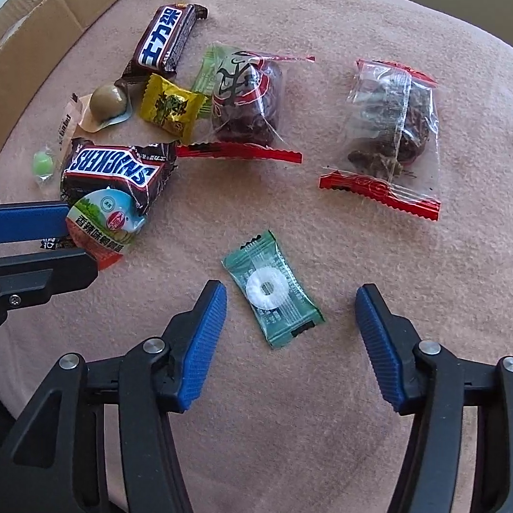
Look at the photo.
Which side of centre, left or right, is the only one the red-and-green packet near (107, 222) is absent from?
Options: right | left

right

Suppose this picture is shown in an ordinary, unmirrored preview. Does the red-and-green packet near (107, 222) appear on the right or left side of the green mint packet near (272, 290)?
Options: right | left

left

